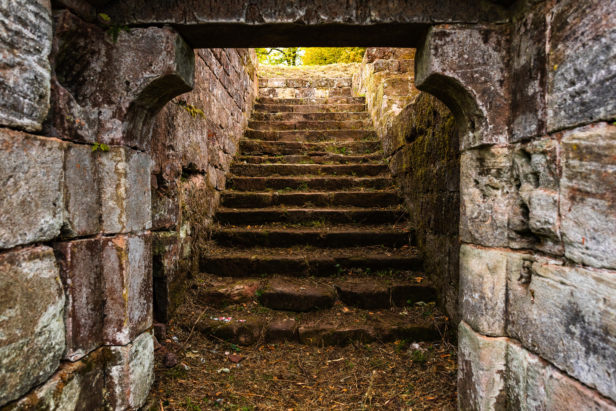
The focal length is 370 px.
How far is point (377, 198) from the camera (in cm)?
370.5
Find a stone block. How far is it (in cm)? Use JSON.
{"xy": [115, 80], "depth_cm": 181.5}
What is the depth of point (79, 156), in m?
1.739
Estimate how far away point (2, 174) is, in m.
1.448
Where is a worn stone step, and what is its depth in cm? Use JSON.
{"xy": [323, 328], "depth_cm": 254.6}
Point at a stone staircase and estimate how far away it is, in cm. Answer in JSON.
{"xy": [314, 235], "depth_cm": 331.1}
